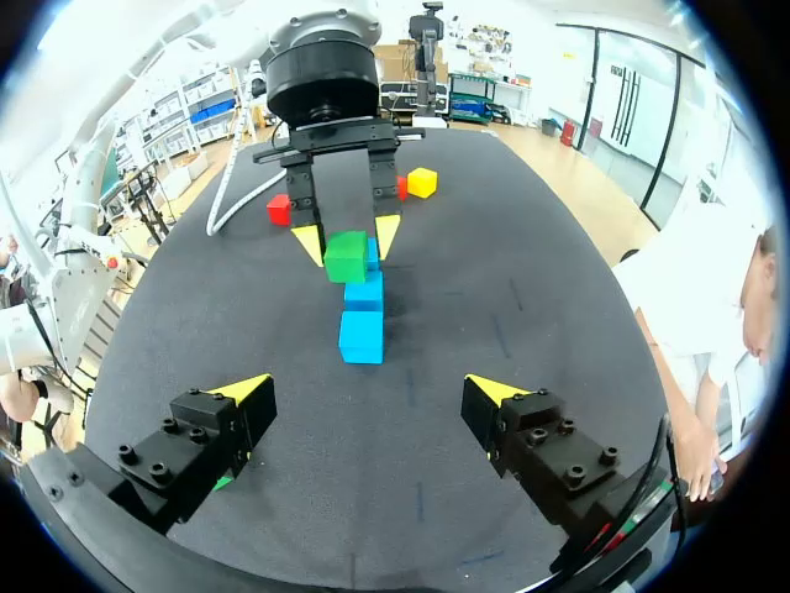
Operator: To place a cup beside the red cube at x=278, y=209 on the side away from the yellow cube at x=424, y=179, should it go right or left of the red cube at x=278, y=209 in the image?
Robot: left
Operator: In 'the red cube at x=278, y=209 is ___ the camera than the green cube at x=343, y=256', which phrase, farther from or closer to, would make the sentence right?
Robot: farther from
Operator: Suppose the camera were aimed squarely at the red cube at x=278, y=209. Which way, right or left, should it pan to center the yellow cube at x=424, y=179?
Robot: right
